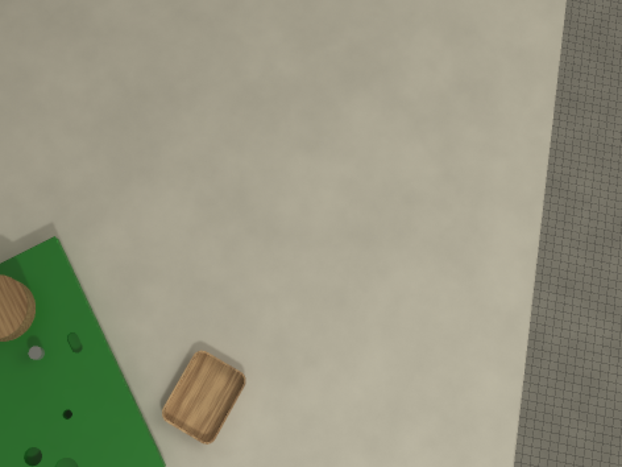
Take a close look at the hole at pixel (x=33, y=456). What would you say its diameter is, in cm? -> 1.5 cm
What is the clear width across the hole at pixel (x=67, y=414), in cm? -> 0.8 cm
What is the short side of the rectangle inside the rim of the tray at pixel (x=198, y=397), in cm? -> 4.8 cm
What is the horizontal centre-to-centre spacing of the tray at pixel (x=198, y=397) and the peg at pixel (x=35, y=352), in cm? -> 14.5 cm
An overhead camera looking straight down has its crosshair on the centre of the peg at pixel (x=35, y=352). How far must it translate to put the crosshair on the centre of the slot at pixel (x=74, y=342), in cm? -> 3.1 cm
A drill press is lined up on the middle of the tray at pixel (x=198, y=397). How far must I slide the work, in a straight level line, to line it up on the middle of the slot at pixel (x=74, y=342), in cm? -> 11.9 cm
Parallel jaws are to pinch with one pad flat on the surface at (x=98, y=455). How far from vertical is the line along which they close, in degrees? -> 0°
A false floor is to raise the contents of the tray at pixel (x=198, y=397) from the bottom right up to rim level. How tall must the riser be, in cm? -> 1.0 cm
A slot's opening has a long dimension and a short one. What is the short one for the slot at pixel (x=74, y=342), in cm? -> 0.9 cm
